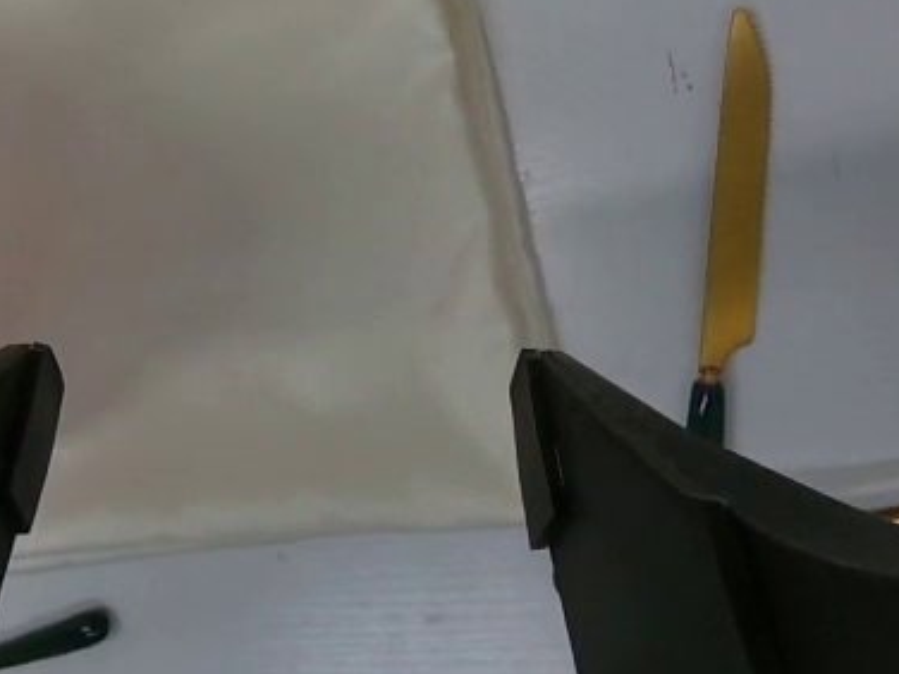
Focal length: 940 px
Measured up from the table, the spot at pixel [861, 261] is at 0 mm.
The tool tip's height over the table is 193 mm.
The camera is 325 mm above the table.
